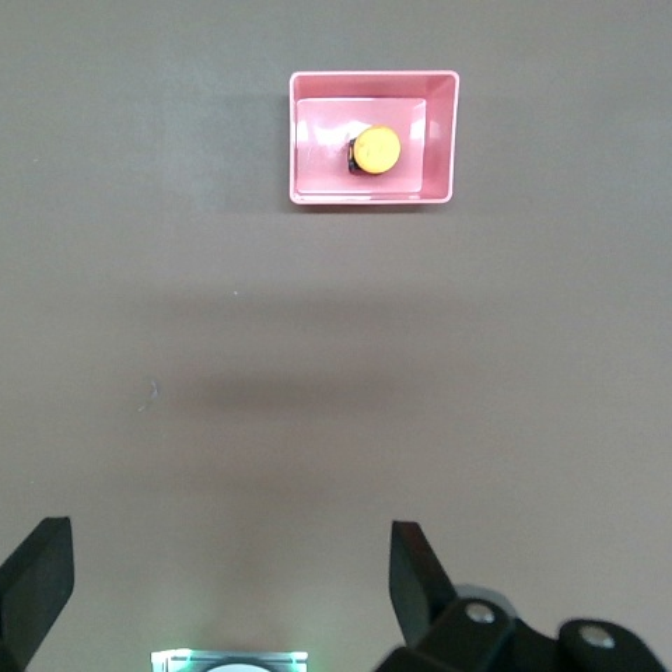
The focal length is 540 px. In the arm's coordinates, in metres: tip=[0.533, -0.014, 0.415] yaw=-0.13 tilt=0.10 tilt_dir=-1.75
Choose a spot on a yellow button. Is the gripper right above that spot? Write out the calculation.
Yellow button: at (375, 147)
Where the gripper would land: (260, 308)
Gap right in the picture: about 0.101 m
Gap up in the picture: about 0.151 m
Picture right, in the arm's axes = (cos(yaw), sin(yaw)) = (cos(-0.13), sin(-0.13)) = (0.992, -0.130)
Picture up, in the arm's axes = (-sin(yaw), cos(yaw)) = (0.130, 0.992)
Move = gap right * picture right + gap up * picture up = 0.101 * (0.992, -0.130) + 0.151 * (0.130, 0.992) = (0.120, 0.137) m
Target = tip + move = (0.533, -0.014) + (0.120, 0.137) = (0.653, 0.123) m
Distance to move = sqrt(0.120^2 + 0.137^2) = 0.182 m
Lined up (within 0.02 m)? 0.182 >= 0.02, so no
